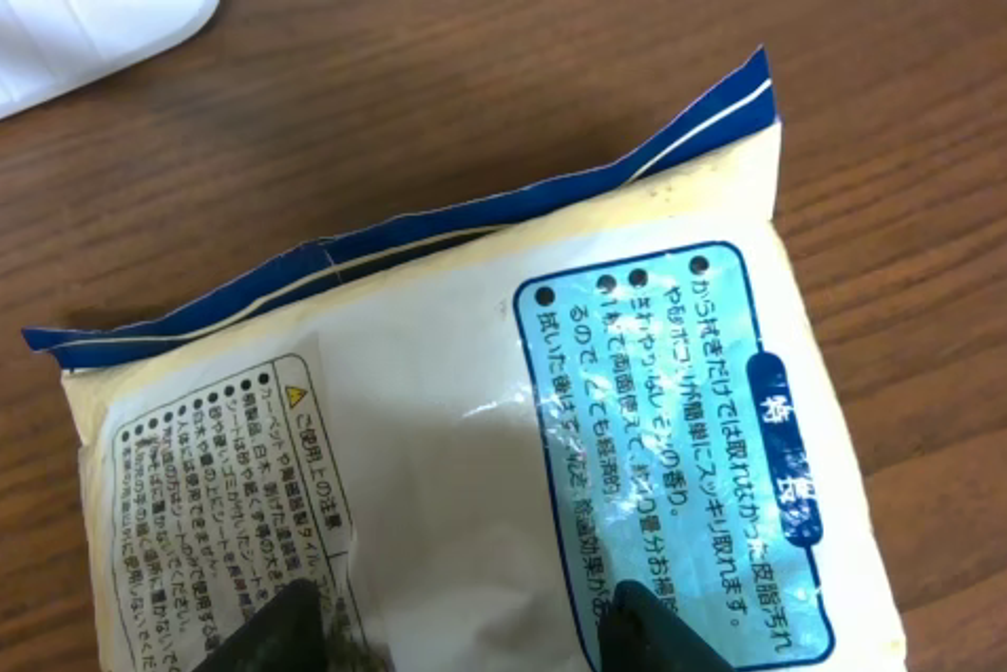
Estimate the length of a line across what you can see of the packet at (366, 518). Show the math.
Actual span ≈ 10.6 cm
Endpoints: (93, 584), (836, 406)
Span in pixels = √((836 − 93)² + (584 − 406)²) = 764 px
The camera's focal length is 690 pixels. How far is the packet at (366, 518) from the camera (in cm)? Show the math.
Depth = focal length × actual span / span in pixels = 690 × 10.6 / 764 = 9.6 cm
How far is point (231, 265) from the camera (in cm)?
14.1
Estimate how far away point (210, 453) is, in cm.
9.7
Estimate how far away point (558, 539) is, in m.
0.086
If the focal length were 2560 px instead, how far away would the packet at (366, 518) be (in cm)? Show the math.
Depth = focal length × actual span / span in pixels = 2560 × 10.6 / 764 = 35.5 cm
